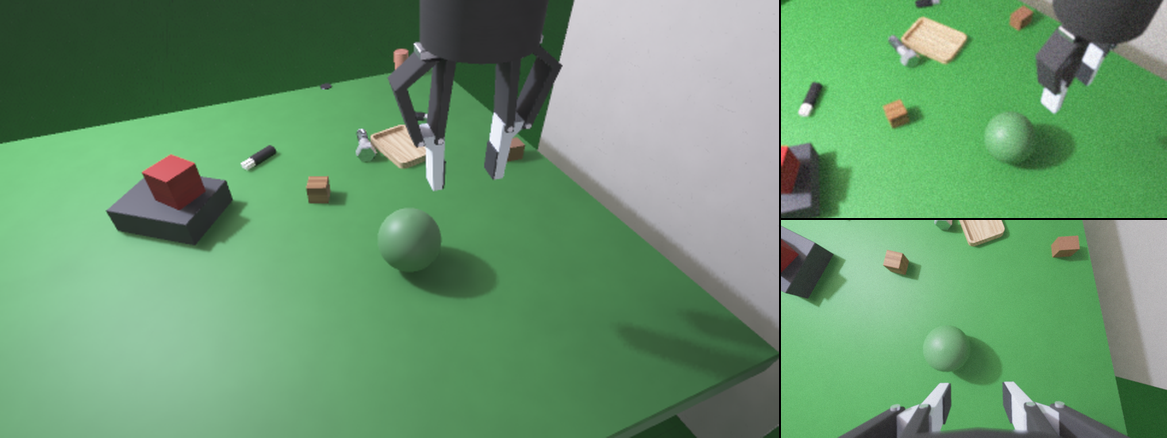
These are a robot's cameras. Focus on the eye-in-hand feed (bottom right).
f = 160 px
Question: Looking at this photo, would you say the ball at pixel <946, 348> is nearer to the camera than the block at pixel <896, 262>? (yes/no)
Answer: yes

Question: I'm trying to tell which is farther from the camera, the box at pixel <803, 264> or point <1093, 266>.
Answer: That's point <1093, 266>.

Question: How far off is point <835, 437> from whoever took this picture? Report lengths in metres.
Answer: Somewhere near 0.253 metres.

Question: Of point <1109, 238> and point <1056, 291>, which is a longer way from the camera?
Answer: Point <1109, 238> is the farther one.

Question: How far is point <1027, 316> from where the picture was taken? Report lengths in metres.
Answer: Around 0.269 metres.

Question: How far from the camera would you say point <804, 278> is? Report lengths in metres.
Answer: 0.246 metres, roughly.

